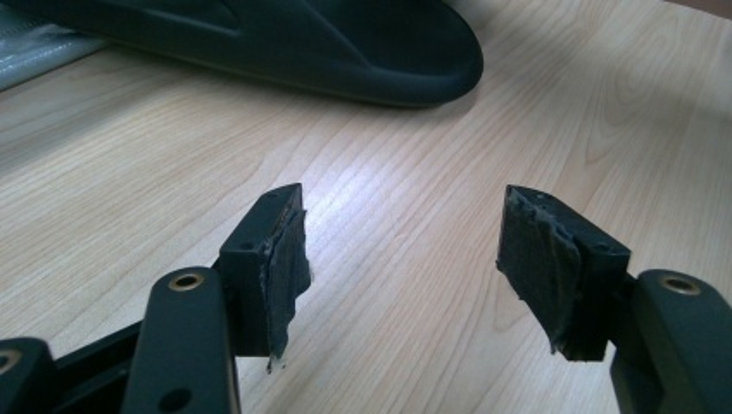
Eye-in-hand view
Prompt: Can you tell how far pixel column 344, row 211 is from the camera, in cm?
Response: 17

